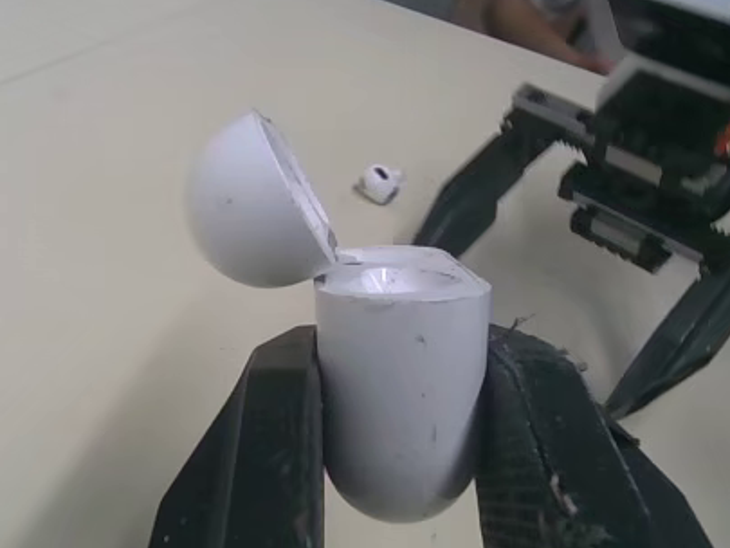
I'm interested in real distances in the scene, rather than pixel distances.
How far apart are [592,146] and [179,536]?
0.206 m

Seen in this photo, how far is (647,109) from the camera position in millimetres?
224

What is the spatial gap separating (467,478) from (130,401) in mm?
137

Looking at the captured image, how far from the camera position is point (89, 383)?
0.196m

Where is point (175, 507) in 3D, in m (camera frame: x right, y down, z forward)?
(-0.017, 0.021, 0.064)

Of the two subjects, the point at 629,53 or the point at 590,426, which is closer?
the point at 590,426

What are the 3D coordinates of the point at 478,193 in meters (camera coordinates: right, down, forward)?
(0.039, -0.027, 0.248)

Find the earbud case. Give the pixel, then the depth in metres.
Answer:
(399,401), 0.075 metres

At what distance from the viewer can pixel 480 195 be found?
248 mm

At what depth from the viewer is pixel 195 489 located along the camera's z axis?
0.213ft

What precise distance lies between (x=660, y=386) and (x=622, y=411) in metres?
0.014

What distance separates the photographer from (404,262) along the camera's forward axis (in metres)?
0.085

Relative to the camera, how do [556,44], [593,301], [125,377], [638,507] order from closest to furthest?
[638,507]
[125,377]
[593,301]
[556,44]

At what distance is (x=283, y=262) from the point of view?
85mm

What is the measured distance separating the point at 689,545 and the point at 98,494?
0.476ft

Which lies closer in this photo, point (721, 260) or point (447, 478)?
point (447, 478)

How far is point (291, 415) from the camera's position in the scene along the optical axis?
0.230 ft

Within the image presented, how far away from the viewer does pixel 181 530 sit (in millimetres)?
62

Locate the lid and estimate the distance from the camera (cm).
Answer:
(255,202), 8.0 cm
